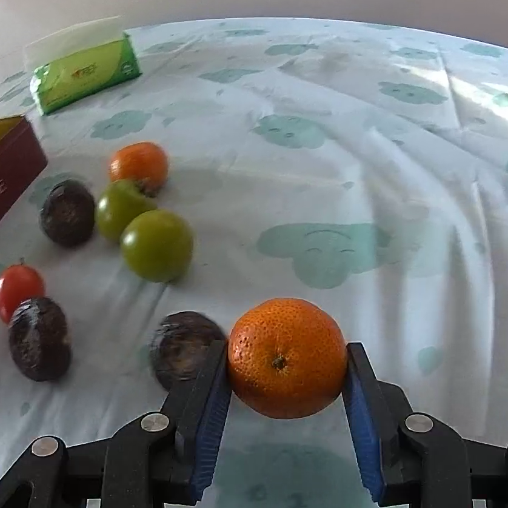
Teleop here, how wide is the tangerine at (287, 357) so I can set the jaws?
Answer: 36 millimetres
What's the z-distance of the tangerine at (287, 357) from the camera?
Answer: 101 millimetres
